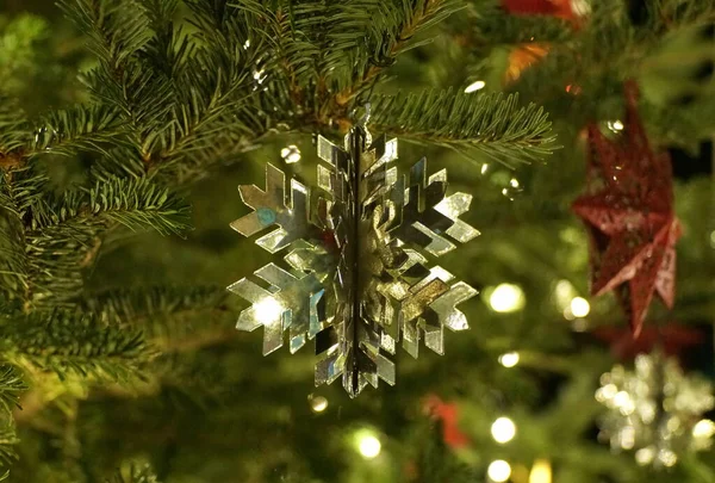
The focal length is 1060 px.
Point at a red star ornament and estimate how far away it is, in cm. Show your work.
Location: (629, 217)
Edges: (625, 86), (639, 332)
Size in the image = √((639 - 625)² + (332 - 86)²) = 246 px
Physical size ≈ 11.5 cm
Depth = focal length · physical size / size in the image = 1060 · 11.5 / 246 = 49.6 cm
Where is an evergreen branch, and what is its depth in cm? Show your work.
Location: (467, 123)
Edges: (372, 109), (553, 137)
Size in the image = √((553 - 372)² + (137 - 109)²) = 183 px
Physical size ≈ 7.0 cm
Depth = focal length · physical size / size in the image = 1060 · 7.0 / 183 = 40.5 cm
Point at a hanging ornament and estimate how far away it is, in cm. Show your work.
Location: (355, 260)
Edges: (334, 379), (379, 138)
Size in the image = √((379 - 334)² + (379 - 138)²) = 245 px
Physical size ≈ 9.5 cm
Depth = focal length · physical size / size in the image = 1060 · 9.5 / 245 = 41.1 cm
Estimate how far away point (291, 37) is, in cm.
37.9
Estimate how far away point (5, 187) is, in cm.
37.5
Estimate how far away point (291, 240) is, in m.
0.404
